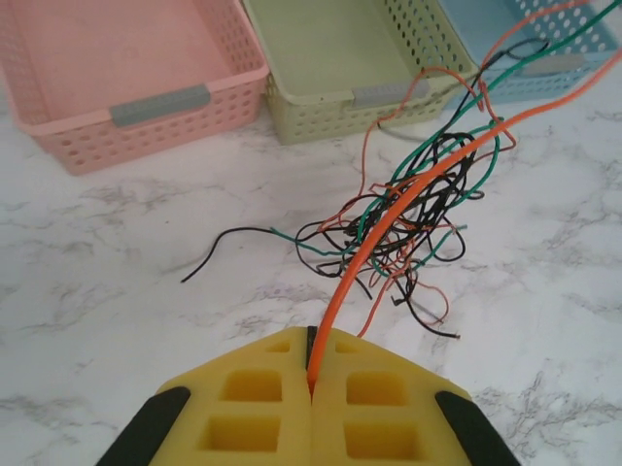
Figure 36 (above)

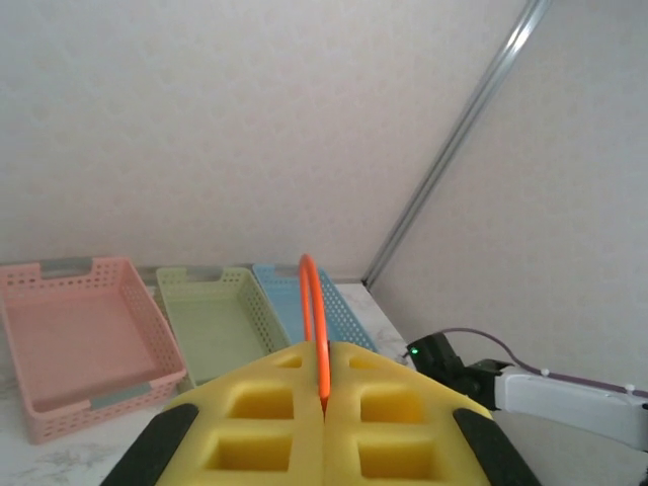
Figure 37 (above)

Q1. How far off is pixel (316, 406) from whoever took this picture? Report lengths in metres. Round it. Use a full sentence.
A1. The distance between the lens and pixel (316, 406) is 0.07 m.

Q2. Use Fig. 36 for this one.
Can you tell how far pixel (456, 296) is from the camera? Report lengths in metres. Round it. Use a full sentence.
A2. Pixel (456, 296) sits 0.37 m from the camera.

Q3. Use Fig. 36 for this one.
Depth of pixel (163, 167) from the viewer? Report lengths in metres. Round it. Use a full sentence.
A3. Pixel (163, 167) sits 0.38 m from the camera.

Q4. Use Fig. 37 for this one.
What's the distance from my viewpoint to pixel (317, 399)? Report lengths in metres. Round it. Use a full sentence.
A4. Pixel (317, 399) has a depth from the camera of 0.07 m.

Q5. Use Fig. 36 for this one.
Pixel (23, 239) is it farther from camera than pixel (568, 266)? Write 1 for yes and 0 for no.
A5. 0

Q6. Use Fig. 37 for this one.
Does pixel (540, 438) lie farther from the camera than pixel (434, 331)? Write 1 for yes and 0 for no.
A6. 0

